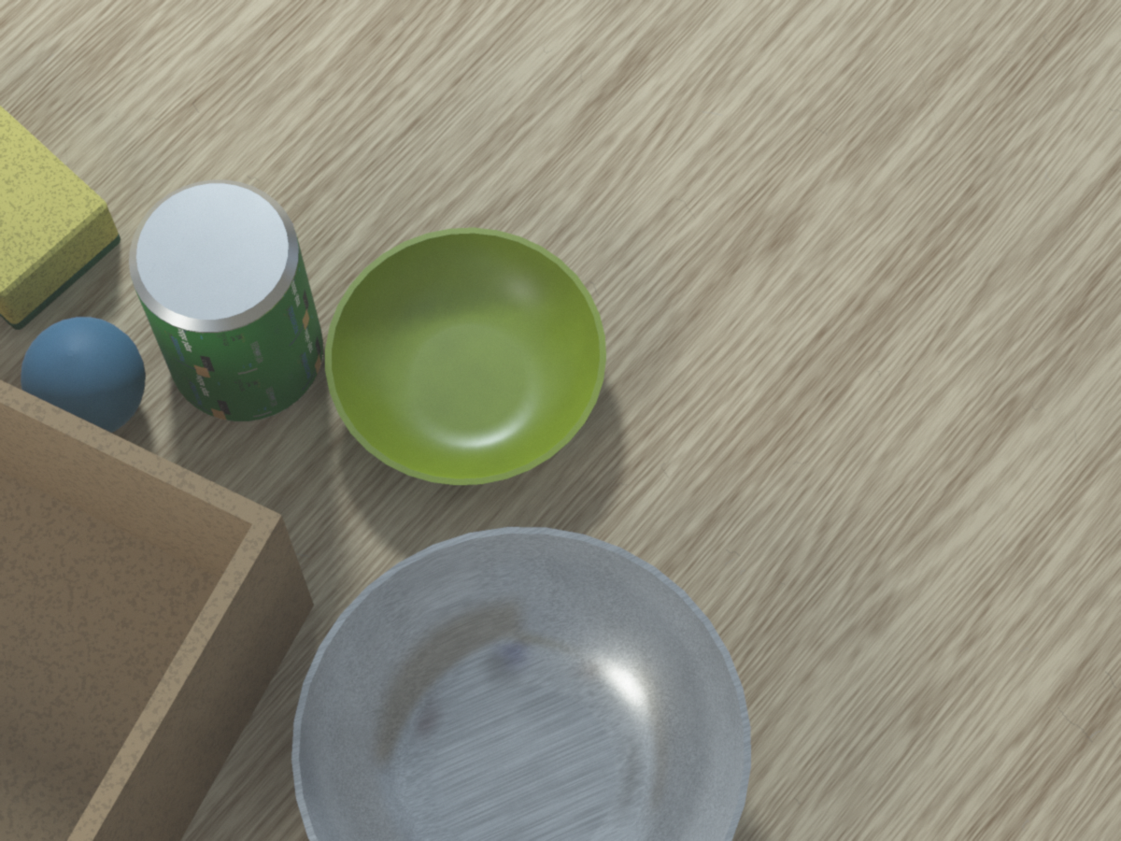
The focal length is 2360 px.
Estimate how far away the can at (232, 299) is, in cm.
102.8
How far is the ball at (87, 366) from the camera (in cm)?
106.4
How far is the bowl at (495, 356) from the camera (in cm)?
109.6
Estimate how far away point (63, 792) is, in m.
1.04
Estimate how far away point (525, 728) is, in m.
1.05
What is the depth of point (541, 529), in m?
1.03
